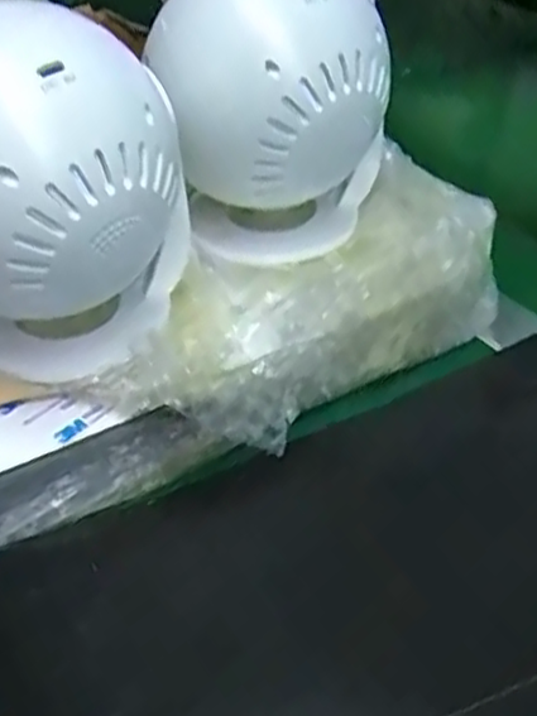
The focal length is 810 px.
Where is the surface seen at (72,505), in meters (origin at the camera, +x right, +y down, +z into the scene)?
(-0.076, 0.057, 0.310)

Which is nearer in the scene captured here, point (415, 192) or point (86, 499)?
point (86, 499)

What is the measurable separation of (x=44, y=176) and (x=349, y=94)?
137 mm

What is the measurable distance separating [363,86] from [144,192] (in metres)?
0.11

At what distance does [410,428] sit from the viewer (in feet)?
1.26

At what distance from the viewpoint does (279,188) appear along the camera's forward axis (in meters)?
0.35

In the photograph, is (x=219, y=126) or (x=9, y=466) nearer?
(x=9, y=466)

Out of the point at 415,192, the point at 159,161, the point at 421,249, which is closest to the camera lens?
the point at 159,161

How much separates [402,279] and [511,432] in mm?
87

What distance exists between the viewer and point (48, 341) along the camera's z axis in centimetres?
33.0

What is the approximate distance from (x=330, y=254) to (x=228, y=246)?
0.161 feet

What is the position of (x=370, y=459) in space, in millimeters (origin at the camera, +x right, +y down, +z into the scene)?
(48, 48, 381)

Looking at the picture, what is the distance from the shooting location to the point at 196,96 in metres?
0.34

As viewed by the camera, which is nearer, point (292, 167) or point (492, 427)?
point (292, 167)

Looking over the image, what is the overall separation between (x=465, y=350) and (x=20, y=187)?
0.777 feet

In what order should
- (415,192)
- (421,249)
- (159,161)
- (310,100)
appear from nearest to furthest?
(159,161) → (310,100) → (421,249) → (415,192)

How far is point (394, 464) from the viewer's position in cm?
38.0

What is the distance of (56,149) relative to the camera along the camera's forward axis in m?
0.25

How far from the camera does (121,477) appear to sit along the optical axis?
0.32m

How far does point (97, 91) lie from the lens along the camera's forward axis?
263 mm

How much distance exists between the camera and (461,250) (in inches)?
14.59

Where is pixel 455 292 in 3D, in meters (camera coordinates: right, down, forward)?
(0.086, -0.030, 0.379)

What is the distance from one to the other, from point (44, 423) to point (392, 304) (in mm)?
159
